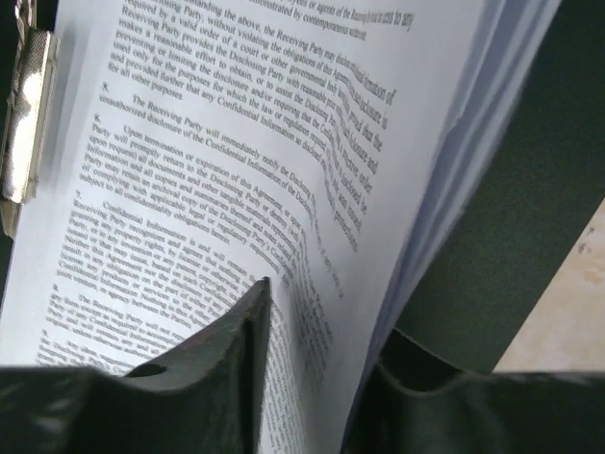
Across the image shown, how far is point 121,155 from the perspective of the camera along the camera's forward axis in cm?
17.9

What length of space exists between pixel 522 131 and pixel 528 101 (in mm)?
10

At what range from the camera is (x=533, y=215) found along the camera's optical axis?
15.0 centimetres

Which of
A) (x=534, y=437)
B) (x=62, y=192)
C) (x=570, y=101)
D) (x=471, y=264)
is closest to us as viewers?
(x=534, y=437)

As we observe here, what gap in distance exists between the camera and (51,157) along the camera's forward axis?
0.189 meters

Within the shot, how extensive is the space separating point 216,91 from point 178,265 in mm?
77

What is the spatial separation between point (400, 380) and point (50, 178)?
18.7 centimetres

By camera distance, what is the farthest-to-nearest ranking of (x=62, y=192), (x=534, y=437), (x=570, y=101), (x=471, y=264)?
1. (x=62, y=192)
2. (x=471, y=264)
3. (x=570, y=101)
4. (x=534, y=437)

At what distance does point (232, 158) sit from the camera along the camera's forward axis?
17.1cm

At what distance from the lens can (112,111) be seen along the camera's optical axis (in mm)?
176

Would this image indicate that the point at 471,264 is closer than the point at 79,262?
Yes

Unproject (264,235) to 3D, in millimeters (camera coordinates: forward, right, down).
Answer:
(174, -16, 3)

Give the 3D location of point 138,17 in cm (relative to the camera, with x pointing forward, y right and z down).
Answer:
(16.4, -6.4, -8.2)

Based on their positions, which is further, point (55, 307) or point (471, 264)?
point (55, 307)

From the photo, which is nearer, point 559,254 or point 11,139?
point 559,254

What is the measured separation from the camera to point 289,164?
0.164m

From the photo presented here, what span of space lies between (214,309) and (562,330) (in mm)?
144

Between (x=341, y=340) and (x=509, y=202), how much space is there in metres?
0.091

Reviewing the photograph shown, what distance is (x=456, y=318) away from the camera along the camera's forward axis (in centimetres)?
16.6

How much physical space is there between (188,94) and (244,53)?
0.093 feet

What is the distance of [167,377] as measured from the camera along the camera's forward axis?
0.068 meters

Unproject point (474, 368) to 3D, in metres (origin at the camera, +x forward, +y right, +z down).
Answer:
(0.169, 0.071, 0.059)

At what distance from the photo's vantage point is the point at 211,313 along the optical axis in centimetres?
18.8
